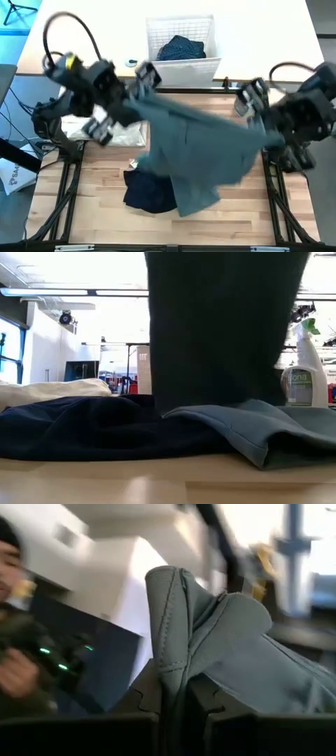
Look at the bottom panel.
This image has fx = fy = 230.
Q: From the camera's point of view, is the spot at (188, 704) or the spot at (227, 602) farther away?
A: the spot at (227, 602)
Q: What is the depth value of the spot at (176, 614) (centimeters)? Spell it out.
A: nine centimetres
Q: What's the depth to the spot at (203, 656) (centimeters)? Spell it out.
A: nine centimetres
Q: Work out how much farther the spot at (197, 605) lies from the camera than the spot at (145, 700) does. Measure in centimeters. Spell it out.
A: three centimetres
